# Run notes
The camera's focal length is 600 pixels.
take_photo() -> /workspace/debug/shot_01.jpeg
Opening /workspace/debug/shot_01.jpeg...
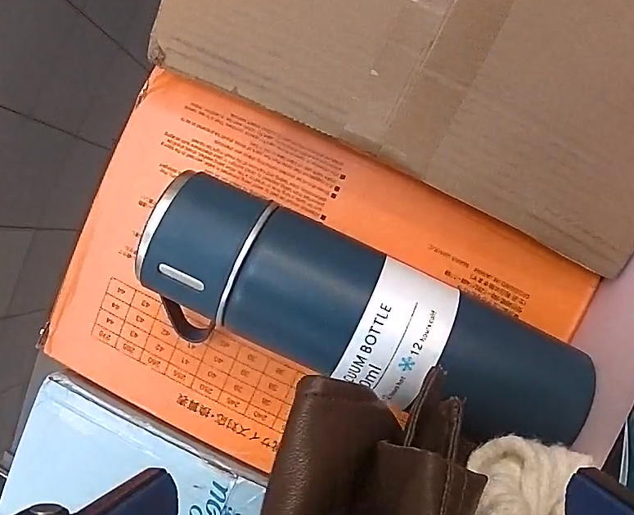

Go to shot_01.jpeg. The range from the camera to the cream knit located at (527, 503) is 0.19 m.
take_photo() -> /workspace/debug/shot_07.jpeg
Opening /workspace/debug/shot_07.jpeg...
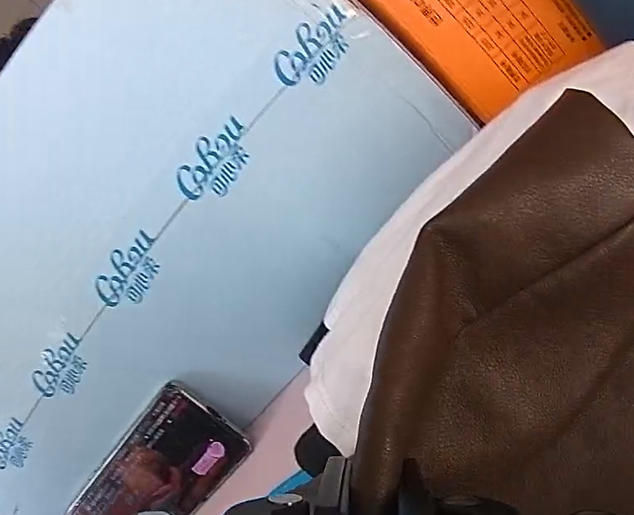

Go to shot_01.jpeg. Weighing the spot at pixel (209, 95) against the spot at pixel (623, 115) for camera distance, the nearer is the spot at pixel (623, 115).
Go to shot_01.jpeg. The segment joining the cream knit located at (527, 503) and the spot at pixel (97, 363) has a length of 0.27 m.
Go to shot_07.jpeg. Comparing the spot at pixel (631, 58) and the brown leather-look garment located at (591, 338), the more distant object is the spot at pixel (631, 58).
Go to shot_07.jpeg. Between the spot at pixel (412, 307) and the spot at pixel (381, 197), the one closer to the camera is the spot at pixel (412, 307).
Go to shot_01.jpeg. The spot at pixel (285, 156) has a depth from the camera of 0.34 m.
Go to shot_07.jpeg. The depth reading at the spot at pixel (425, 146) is 0.38 m.
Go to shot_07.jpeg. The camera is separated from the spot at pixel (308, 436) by 0.32 m.
